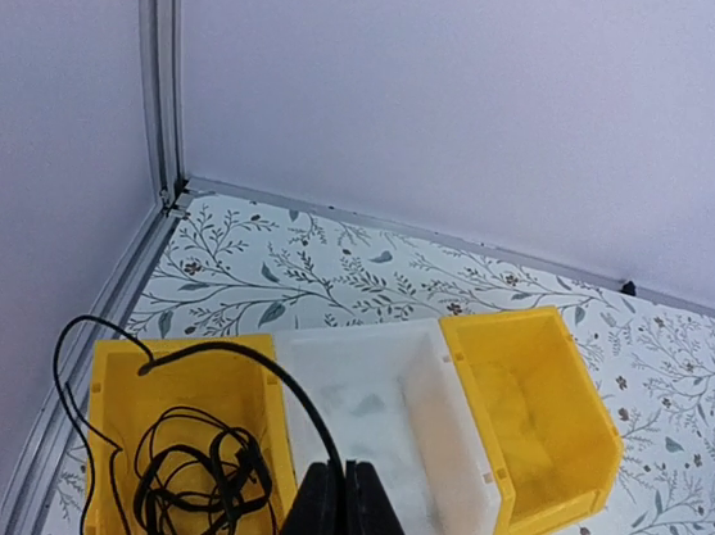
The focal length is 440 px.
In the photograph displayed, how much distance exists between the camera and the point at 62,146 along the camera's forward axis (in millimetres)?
281

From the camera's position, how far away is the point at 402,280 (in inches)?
17.39

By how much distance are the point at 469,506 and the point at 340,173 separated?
0.354 m

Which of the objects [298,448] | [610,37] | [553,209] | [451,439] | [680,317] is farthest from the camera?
[680,317]

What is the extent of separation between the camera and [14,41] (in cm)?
19.0

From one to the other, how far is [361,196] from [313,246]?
9.3 centimetres

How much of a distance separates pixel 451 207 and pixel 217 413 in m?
0.335

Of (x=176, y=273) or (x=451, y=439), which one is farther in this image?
(x=176, y=273)

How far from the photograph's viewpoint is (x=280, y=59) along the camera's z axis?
1.248ft

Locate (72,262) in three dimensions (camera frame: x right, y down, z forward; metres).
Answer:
(-0.258, -0.003, 0.339)

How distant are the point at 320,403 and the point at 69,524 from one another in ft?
0.713

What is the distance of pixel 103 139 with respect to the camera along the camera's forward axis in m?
0.342

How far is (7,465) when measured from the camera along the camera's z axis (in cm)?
25.8

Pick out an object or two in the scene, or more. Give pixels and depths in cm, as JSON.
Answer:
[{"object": "white bin", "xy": [371, 390], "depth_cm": 35.1}]

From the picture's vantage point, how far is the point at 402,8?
0.333 m

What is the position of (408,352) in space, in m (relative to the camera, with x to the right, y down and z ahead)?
(0.039, 0.065, 0.330)

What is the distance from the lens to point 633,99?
1.171 ft

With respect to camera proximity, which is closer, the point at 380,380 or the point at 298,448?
the point at 298,448
